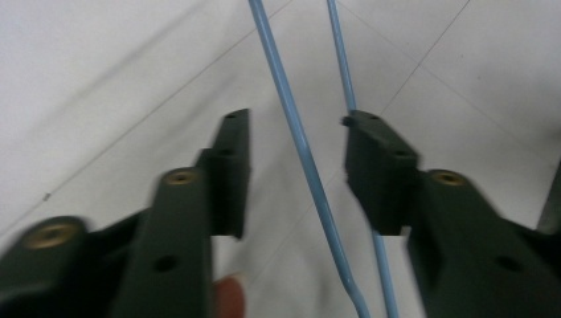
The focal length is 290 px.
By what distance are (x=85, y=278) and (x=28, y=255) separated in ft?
0.04

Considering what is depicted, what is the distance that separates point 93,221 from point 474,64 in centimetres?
24.9

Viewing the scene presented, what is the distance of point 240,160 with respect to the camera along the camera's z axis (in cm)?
8.5

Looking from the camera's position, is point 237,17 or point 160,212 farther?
point 237,17

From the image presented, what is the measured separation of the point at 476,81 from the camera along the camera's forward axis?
19.5 centimetres

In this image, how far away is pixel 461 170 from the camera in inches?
6.66

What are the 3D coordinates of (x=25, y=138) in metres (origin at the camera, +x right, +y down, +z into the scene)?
(-0.118, -0.010, 0.132)

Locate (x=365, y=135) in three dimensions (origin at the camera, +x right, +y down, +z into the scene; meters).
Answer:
(0.028, -0.008, 0.095)

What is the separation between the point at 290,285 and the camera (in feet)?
0.43

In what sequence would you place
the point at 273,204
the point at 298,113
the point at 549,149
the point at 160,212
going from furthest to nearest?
the point at 549,149
the point at 298,113
the point at 273,204
the point at 160,212

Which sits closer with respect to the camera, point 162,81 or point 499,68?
point 162,81

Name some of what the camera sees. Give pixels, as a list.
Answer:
- hanger (301, 142)

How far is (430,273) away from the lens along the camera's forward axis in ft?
0.22

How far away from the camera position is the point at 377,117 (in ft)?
0.34

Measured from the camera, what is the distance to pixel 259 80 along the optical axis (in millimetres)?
165

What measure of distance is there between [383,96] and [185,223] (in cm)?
15.2

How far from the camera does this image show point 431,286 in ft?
0.22

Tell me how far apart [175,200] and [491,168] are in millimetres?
186
